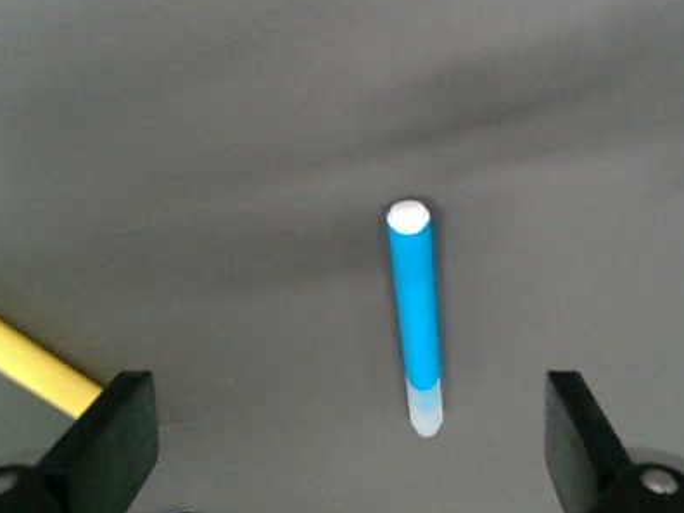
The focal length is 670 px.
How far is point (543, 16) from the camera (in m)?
0.201
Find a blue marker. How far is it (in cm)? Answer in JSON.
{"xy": [417, 313], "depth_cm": 26.1}
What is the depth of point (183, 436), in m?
0.331
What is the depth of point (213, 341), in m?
0.288
